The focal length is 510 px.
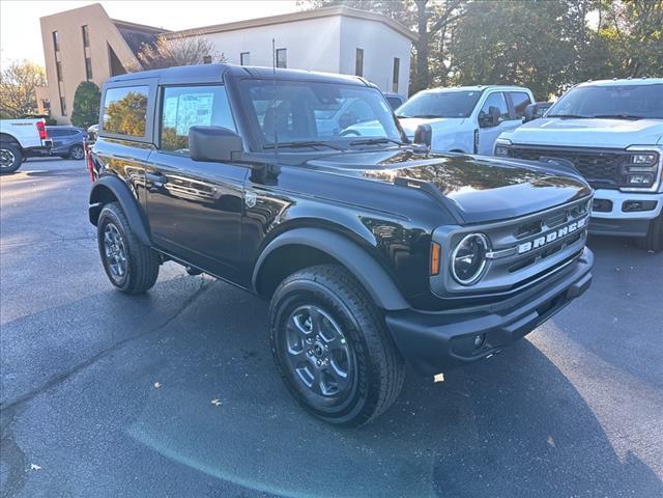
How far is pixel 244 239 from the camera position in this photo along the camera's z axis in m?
3.25

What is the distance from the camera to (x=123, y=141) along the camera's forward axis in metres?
4.51

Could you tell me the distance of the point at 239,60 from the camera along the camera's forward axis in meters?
24.6

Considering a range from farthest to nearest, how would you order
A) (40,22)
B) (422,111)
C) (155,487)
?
(40,22), (422,111), (155,487)

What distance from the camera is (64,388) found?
10.7 feet

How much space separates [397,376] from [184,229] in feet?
6.66

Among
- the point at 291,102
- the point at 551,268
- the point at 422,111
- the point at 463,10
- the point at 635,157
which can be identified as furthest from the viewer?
the point at 463,10

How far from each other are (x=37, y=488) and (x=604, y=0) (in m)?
28.0

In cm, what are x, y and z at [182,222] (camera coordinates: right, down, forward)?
(-112, -20, 380)

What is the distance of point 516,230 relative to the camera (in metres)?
2.54

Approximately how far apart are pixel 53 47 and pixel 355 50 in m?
24.9

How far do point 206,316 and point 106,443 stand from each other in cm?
173

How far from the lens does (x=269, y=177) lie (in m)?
3.04

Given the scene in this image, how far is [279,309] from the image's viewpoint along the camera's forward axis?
3.00 metres

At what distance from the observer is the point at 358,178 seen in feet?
8.82

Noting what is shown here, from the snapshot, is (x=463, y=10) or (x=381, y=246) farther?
(x=463, y=10)

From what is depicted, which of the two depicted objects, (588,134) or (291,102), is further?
(588,134)

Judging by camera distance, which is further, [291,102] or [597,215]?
[597,215]

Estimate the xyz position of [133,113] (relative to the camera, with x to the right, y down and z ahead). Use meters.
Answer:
(-1.74, -1.19, 4.43)

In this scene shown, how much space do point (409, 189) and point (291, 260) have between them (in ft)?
3.32

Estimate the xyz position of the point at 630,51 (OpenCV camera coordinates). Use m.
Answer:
(12.96, -8.56, 21.94)

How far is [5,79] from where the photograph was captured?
42719 mm

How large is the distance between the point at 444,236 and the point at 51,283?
451 centimetres
